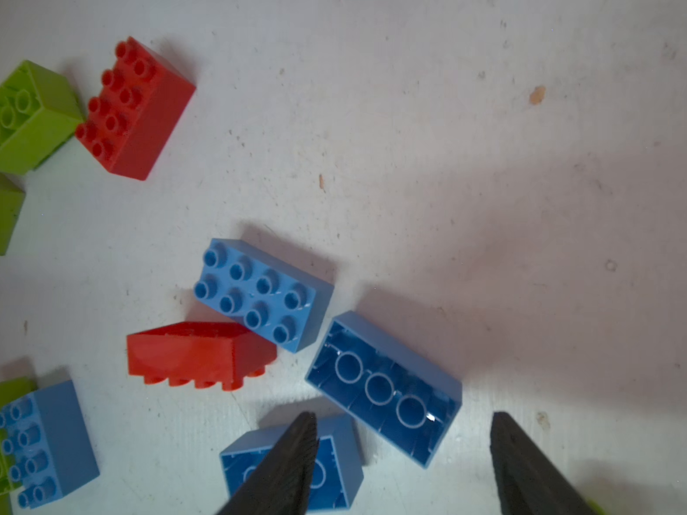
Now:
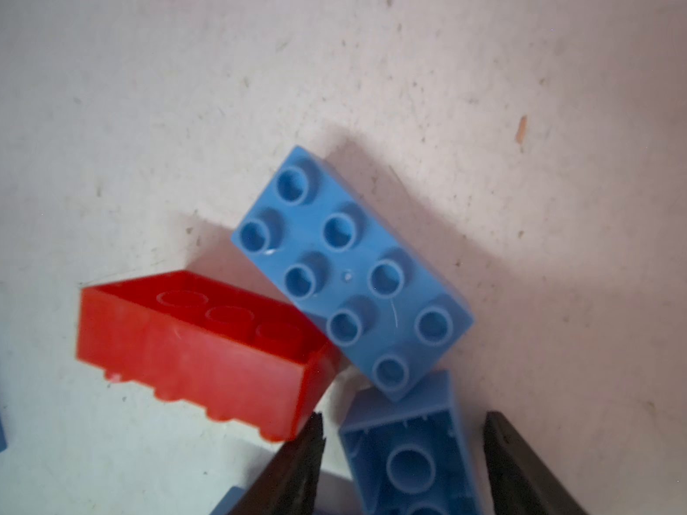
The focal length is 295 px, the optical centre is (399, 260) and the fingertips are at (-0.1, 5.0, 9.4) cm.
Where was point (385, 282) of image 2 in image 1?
[266, 288]
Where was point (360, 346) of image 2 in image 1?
[263, 327]
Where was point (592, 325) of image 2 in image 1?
[392, 272]
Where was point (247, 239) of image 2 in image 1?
[198, 292]
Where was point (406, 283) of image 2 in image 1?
[275, 285]
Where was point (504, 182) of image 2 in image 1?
[321, 211]
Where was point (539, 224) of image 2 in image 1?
[345, 226]
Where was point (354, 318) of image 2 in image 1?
[256, 312]
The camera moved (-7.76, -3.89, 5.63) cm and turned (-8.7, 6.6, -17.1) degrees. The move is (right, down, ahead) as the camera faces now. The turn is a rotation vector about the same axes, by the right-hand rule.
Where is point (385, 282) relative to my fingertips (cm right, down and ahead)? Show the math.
Same point in image 1: (266, 288)
Lens distortion: small
With the camera's turn undone = (266, 288) rotated by (8.7, -6.6, 17.1) degrees = (226, 196)
Disparity in x = 226 - 385 = -159 px
Pixels from centre = 226 - 399 = -173 px
Depth = (focal length * move right - pixels from centre * move ahead) / disparity = (295 * (-7.76) - (-173) * 5.63) / (-159) = (-2289.2 - (-973.99)) / (-159) = -1315.21 / (-159) = 8.3 cm
Right of the camera = (x - centre x) * depth / focal length = (385 - 399) * 8.3 / 295 = -0.4 cm
Down from the camera = (y - centre y) * depth / focal length = (282 - 260) * 8.3 / 295 = 0.6 cm
From the fingertips = (right, down, depth) - fingertips = (-0.4, 0.6, 8.3) - (-0.1, 5.0, 9.4) = (-0.3, -4.4, -1.1) cm
Between the fingers? no
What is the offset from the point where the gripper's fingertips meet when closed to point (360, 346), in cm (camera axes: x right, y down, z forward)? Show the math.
Same point in image 1: (263, 327)
Lens distortion: small
With the camera's turn undone = (263, 327) rotated by (8.7, -6.6, 17.1) degrees = (214, 235)
Disparity in x = 214 - 360 = -146 px
Pixels from centre = 214 - 399 = -185 px
Depth = (focal length * move right - pixels from centre * move ahead) / disparity = (295 * (-7.76) - (-185) * 5.63) / (-146) = (-2289.2 - (-1041.55)) / (-146) = -1247.65 / (-146) = 8.5 cm
Right of the camera: about -1.1 cm
Down from the camera: about 2.3 cm
From the fingertips = (right, down, depth) - fingertips = (-1.1, 2.3, 8.5) - (-0.1, 5.0, 9.4) = (-1.0, -2.7, -0.9) cm
Between the fingers? no
